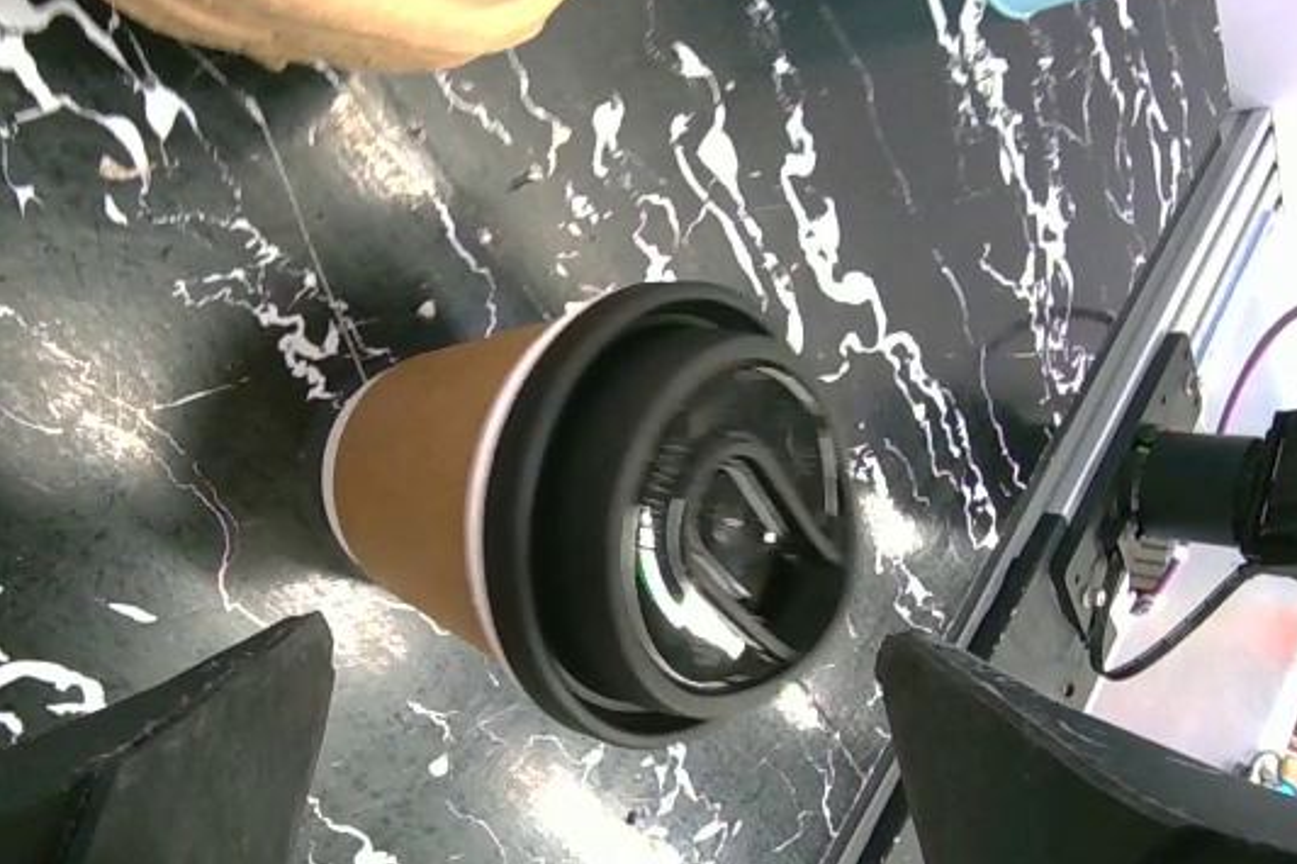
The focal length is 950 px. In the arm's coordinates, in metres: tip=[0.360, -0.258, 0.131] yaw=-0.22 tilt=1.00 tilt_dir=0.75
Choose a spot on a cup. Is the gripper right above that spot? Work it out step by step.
Cup: pixel (607, 492)
Spot straight below the gripper: (554, 632)
Error right in the picture ≈ 0.002 m
Error up in the picture ≈ 0.025 m
Picture right, in the arm's axes = (cos(yaw), sin(yaw)) = (cos(-0.22), sin(-0.22)) = (0.976, -0.218)
Picture up, in the arm's axes = (-sin(yaw), cos(yaw)) = (0.218, 0.976)
Move = error right × picture right + error up × picture up = 0.002 × (0.976, -0.218) + 0.025 × (0.218, 0.976) = (0.007, 0.024) m
New position = tip + move = (0.360, -0.258) + (0.007, 0.024) = (0.367, -0.234) m
Distance to move = √(0.007² + 0.024²) = 0.025 m
Lined up (within 0.02 m)? 0.025 ≥ 0.02, so no
